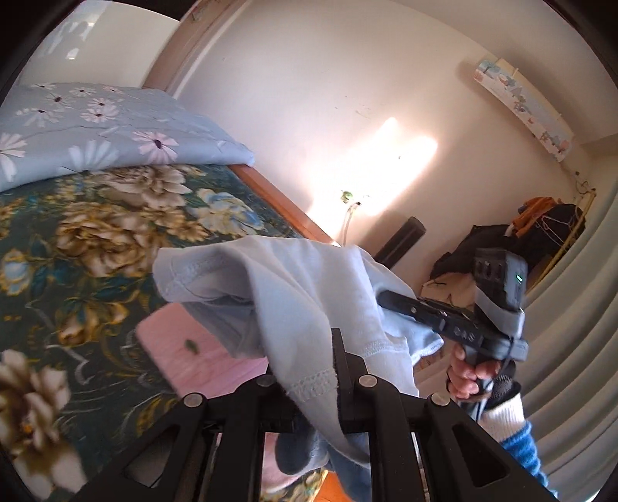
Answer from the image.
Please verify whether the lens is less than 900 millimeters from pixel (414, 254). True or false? False.
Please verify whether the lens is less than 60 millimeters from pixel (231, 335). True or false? False.
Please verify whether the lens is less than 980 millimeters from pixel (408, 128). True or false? False.
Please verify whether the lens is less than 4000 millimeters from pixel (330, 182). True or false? True.
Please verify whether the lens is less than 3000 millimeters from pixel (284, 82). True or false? True.
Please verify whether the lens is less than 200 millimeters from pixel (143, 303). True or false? False.
